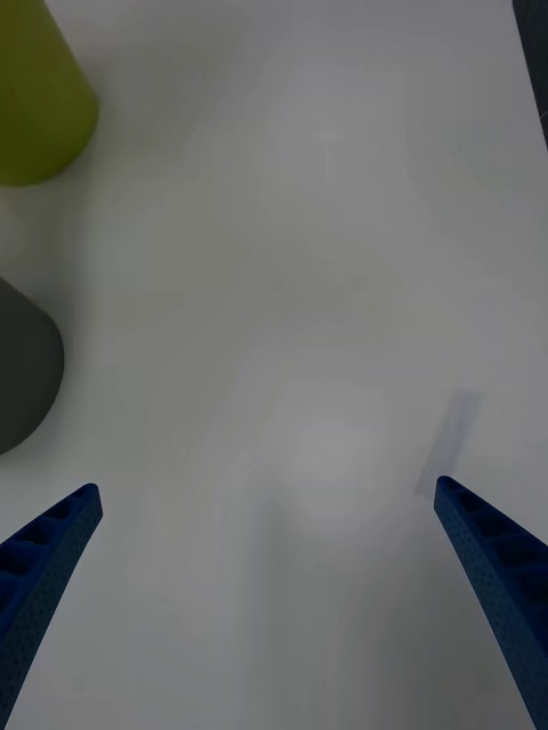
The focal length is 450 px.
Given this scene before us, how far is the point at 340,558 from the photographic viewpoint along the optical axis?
1.016 feet

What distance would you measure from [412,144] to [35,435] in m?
0.43

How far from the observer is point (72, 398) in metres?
0.40

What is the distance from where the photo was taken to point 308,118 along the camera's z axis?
43.8 centimetres

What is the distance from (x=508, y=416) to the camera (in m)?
0.32

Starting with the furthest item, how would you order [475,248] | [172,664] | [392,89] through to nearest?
[392,89] → [475,248] → [172,664]

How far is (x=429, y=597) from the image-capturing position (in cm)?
28.9

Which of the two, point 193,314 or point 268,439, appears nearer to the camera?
point 268,439

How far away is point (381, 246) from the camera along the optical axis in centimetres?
38.1

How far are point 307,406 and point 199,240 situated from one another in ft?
0.63

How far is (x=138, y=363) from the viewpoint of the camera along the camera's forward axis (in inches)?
15.45

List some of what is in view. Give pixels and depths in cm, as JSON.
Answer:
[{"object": "green bin", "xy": [34, 91], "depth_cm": 40.5}]

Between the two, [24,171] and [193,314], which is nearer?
[193,314]

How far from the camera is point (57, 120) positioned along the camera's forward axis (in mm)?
443

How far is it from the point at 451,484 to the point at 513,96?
1.341ft

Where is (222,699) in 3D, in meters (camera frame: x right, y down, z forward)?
(-0.033, 0.221, 0.295)

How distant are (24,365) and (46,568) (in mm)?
276

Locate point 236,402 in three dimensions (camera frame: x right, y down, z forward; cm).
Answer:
(-2.9, 2.8, 36.3)
